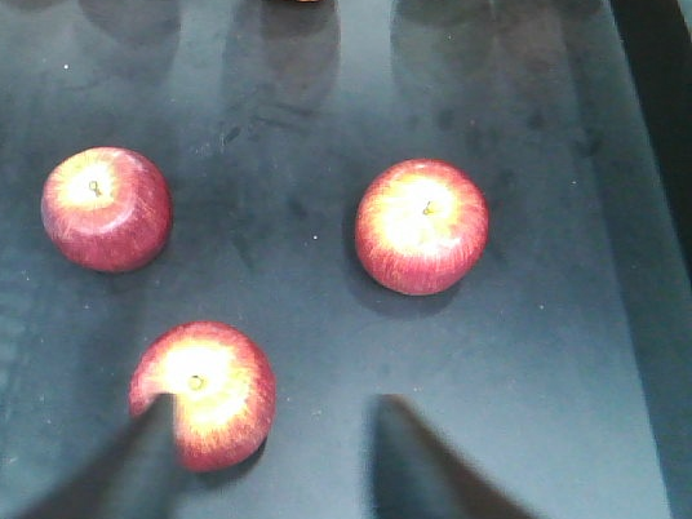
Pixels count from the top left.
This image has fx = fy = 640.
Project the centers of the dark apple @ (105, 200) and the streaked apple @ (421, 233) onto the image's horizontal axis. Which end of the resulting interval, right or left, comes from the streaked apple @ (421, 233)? right
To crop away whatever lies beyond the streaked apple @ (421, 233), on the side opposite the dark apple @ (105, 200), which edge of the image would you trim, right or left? right
